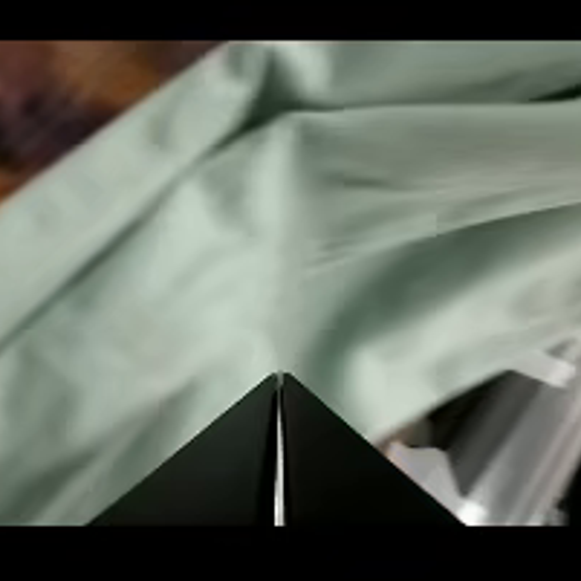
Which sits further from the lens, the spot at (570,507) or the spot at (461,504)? spot at (570,507)
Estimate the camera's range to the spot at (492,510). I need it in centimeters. 50.2
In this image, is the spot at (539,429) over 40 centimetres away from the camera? yes
